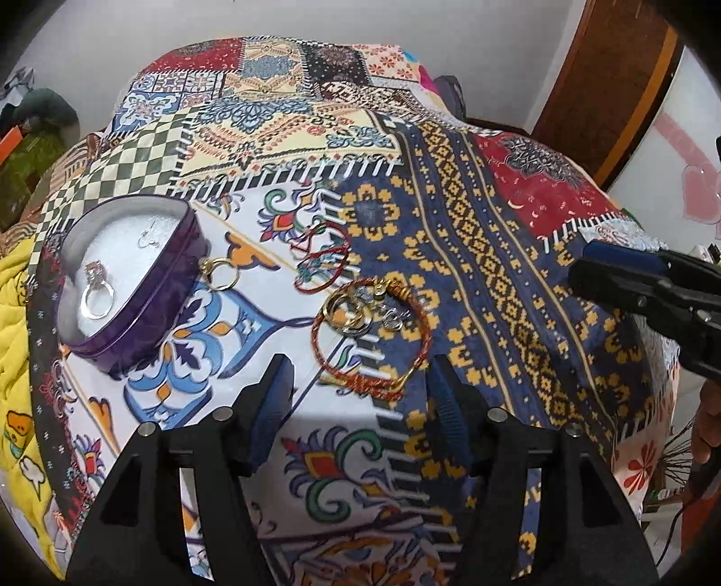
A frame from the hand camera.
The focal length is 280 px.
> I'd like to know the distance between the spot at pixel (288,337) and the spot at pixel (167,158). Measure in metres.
It's about 0.18 m.
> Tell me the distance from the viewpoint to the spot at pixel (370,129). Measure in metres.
0.22 m, roughly.
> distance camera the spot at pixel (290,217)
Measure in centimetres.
It's 17 cm away.
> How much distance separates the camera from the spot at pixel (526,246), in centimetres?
Maybe 19 cm.
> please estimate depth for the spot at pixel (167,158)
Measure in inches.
I'd estimate 6 in.
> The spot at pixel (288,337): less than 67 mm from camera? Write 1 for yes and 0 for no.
0
